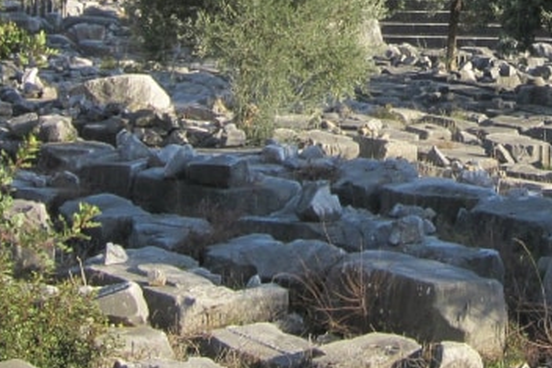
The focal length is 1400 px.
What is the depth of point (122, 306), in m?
7.652
